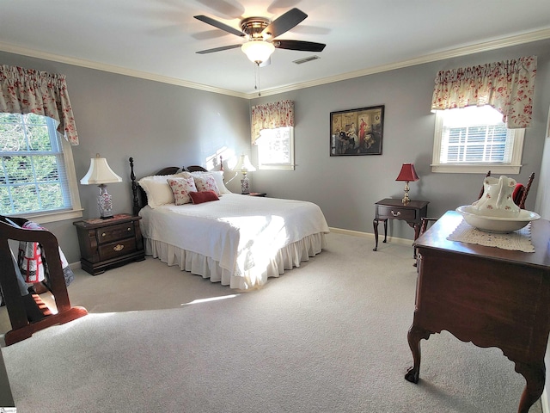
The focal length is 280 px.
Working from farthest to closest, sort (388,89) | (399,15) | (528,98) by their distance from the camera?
(388,89) → (528,98) → (399,15)

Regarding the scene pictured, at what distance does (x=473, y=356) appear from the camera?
5.97 feet

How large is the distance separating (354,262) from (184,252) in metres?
2.07

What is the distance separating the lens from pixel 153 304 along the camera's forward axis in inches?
100

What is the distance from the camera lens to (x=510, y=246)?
1298 mm

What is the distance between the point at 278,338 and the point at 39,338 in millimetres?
1813

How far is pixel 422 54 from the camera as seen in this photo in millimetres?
3424

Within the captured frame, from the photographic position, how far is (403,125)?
12.5 feet

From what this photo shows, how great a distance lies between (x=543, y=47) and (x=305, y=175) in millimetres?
3227

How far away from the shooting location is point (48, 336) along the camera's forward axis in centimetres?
211

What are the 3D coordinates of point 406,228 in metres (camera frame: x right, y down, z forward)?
(1.91, 0.32, 4.01)

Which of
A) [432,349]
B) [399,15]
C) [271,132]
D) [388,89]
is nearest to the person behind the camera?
[432,349]

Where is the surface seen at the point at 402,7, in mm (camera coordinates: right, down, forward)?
(1047, -1632, 2258)

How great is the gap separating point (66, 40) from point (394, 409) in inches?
160

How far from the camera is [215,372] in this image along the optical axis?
1719 millimetres

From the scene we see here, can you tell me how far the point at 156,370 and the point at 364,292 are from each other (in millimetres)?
1893

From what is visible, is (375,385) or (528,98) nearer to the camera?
(375,385)

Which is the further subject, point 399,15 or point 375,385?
point 399,15

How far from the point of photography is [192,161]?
4.58 meters

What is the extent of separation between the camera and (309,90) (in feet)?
15.1

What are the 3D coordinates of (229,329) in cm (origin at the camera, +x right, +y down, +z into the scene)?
(-35, 96, 215)

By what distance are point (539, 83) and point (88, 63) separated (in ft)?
16.7

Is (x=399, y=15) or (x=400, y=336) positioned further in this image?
(x=399, y=15)
